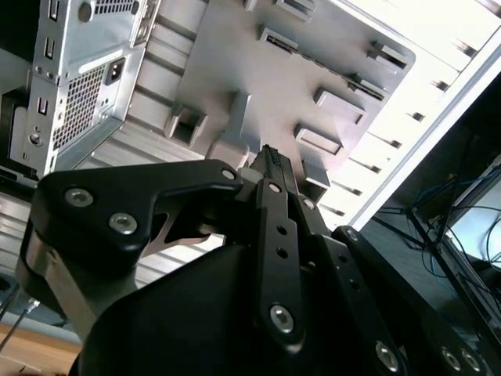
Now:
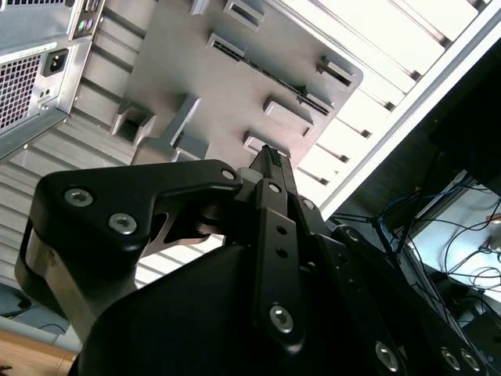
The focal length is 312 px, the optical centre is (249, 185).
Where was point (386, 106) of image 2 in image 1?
[439, 86]
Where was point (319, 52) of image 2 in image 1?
[370, 38]
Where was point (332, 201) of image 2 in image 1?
[383, 190]
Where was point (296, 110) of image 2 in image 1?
[348, 98]
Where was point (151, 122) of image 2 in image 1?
[203, 123]
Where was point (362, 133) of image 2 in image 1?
[414, 116]
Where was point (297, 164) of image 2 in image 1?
[348, 154]
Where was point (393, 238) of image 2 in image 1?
[429, 228]
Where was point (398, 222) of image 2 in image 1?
[434, 212]
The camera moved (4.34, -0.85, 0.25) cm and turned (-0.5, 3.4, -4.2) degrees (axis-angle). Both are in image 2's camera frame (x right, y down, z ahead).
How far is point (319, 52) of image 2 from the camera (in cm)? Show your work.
Same point in image 1: (370, 38)
Lens distortion: small
Corrected for the turn = (370, 38) rotated by (0.5, -3.4, 4.2) degrees = (360, 46)
Shift in x = 360 - 319 = 41 px
Pixels from centre = 360 - 249 = 111 px
Depth = (focal length * move right - pixels from centre * move ahead) / shift = (312 * 4.34 - 111 * 0.25) / 41 = (1354.08 - 27.75) / 41 = 1326.33 / 41 = 32.3 cm
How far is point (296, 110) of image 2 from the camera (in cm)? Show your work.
Same point in image 1: (348, 98)
Lens distortion: small
Corrected for the turn = (348, 98) rotated by (0.5, -3.4, 4.2) degrees = (334, 103)
Shift in x = 334 - 296 = 38 px
Pixels from centre = 334 - 249 = 85 px
Depth = (focal length * move right - pixels from centre * move ahead) / shift = (312 * 4.34 - 85 * 0.25) / 38 = (1354.08 - 21.25) / 38 = 1332.83 / 38 = 35.1 cm
